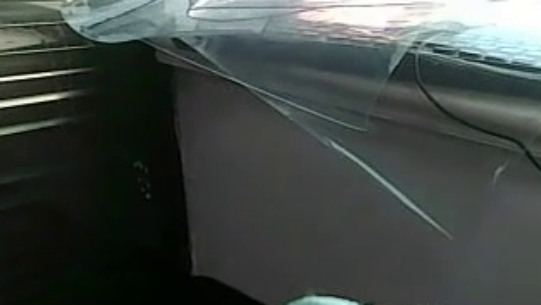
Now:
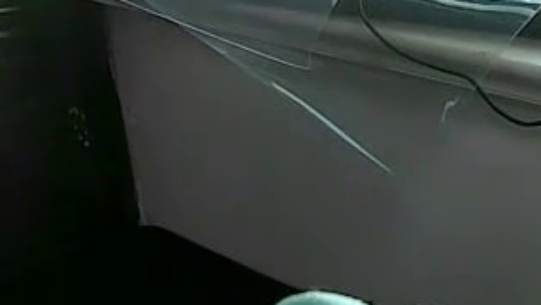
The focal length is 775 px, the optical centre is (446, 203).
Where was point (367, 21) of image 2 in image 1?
[423, 87]
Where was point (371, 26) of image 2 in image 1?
[426, 92]
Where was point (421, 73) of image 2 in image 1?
[471, 136]
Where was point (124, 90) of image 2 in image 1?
[188, 147]
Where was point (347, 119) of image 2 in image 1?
[398, 179]
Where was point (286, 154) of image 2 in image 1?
[339, 210]
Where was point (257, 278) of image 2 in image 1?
out of view
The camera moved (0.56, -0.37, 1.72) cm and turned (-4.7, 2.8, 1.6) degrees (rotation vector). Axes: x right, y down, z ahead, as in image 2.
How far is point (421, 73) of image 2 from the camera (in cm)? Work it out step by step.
Same point in image 1: (471, 136)
Lens distortion: small
Corrected for the turn = (471, 136) rotated by (4.7, -2.8, -1.6) degrees = (430, 71)
Shift in x = 430 - 421 = 9 px, too small to triangulate
Estimated depth: about 47.8 cm
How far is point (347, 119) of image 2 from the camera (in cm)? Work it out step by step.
Same point in image 1: (398, 179)
Lens distortion: small
Corrected for the turn = (398, 179) rotated by (4.7, -2.8, -1.6) degrees = (358, 117)
Shift in x = 358 - 347 = 11 px
Pixels from centre = 358 - 446 = -88 px
Depth = (focal length * move right - pixels from centre * move ahead) / shift = (775 * 0.56 - (-88) * 1.72) / 11 = (434 - (-151.36)) / 11 = 585.36 / 11 = 53.2 cm
